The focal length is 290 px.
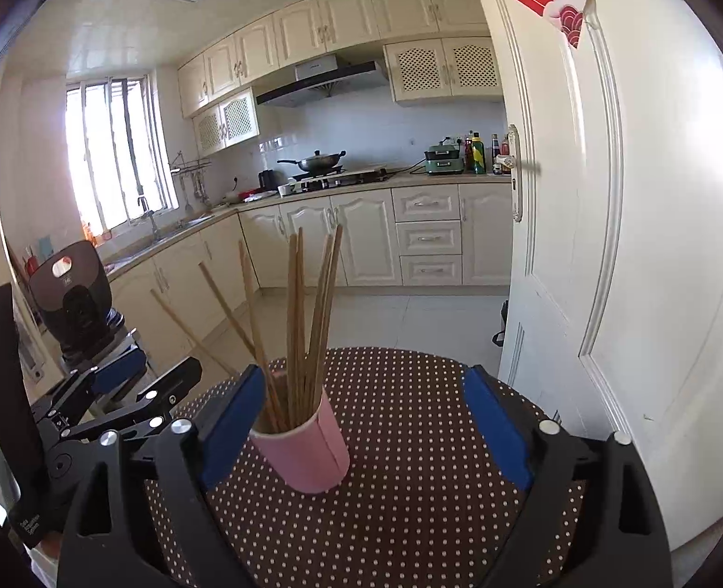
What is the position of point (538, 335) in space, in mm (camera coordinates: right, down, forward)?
(413, 97, 578)

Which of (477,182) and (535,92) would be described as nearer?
(535,92)

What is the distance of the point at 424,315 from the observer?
5.619 feet

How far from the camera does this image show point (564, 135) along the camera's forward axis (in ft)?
1.114

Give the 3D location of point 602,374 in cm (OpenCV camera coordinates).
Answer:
(35.9, 12.1, 30.6)

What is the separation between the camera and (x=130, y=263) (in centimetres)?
117.3

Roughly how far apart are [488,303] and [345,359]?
1508mm

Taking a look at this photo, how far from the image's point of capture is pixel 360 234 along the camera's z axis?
6.034 feet

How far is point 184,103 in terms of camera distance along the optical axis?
1.785 m

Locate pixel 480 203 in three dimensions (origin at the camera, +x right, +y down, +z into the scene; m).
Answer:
(0.688, -0.526, 1.514)

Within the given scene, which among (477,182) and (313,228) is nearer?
(477,182)

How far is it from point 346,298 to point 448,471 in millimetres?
1823

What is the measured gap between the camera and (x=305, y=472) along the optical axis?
22.0 cm

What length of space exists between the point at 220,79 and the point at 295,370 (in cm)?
248.6

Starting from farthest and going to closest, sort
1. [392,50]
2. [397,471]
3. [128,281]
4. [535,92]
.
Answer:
[392,50] → [128,281] → [535,92] → [397,471]

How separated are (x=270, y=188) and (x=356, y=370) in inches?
89.14

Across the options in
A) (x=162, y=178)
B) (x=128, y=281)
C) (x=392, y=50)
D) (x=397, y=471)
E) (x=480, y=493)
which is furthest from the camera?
(x=162, y=178)

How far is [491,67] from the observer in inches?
49.34

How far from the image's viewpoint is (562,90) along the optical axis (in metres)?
0.291

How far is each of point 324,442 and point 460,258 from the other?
1.675 metres

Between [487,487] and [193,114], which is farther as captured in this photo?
[193,114]

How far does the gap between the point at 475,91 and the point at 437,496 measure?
6.473 feet

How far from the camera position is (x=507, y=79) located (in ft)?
1.567
